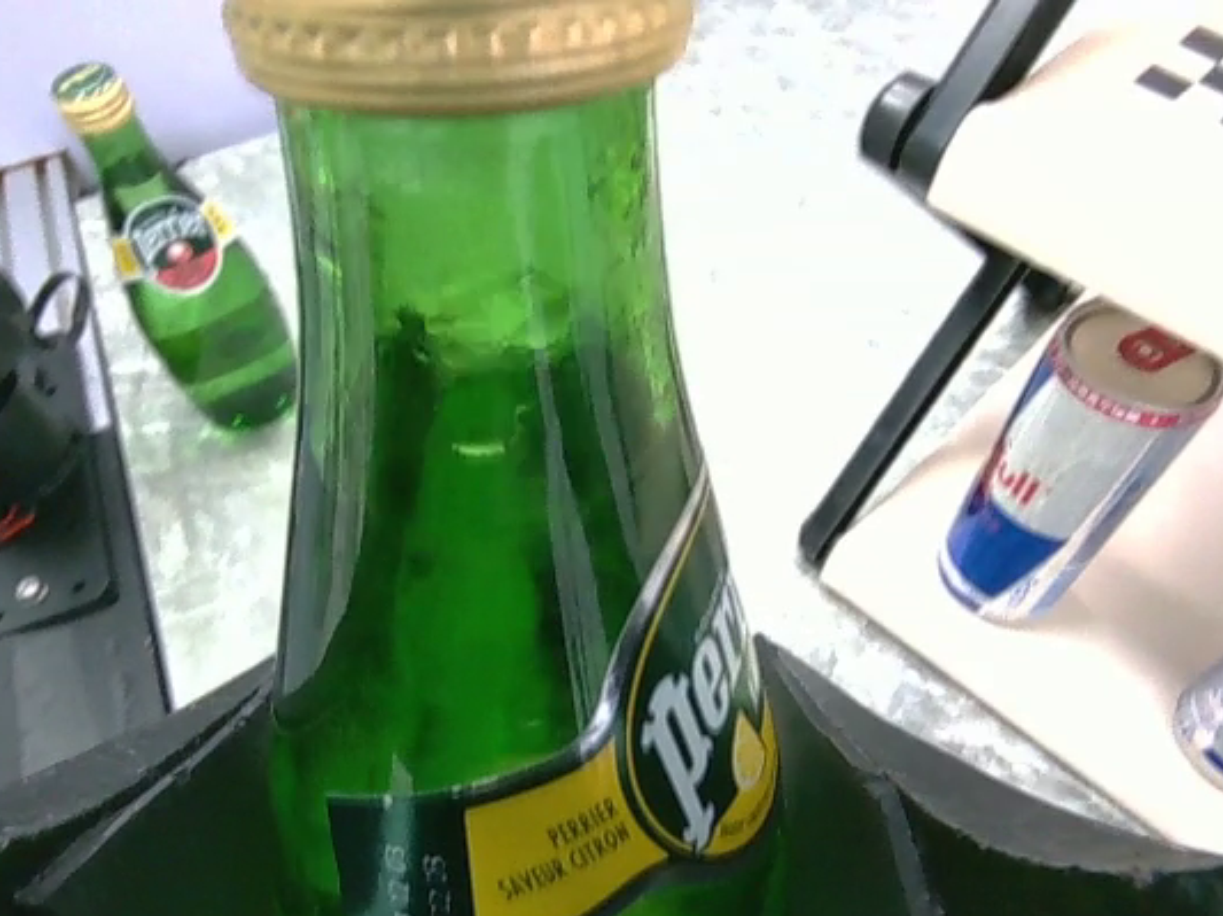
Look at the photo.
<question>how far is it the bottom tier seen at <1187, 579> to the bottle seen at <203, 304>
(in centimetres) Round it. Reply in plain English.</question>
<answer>Going straight from the bottom tier seen at <1187, 579> to the bottle seen at <203, 304> covers 46 centimeters.</answer>
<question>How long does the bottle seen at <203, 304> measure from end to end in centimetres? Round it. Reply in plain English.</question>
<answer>Taking its longest dimension, the bottle seen at <203, 304> measures about 19 centimeters.</answer>
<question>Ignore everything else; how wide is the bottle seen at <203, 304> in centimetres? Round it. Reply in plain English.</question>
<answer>The estimated width of the bottle seen at <203, 304> is 6 centimeters.</answer>
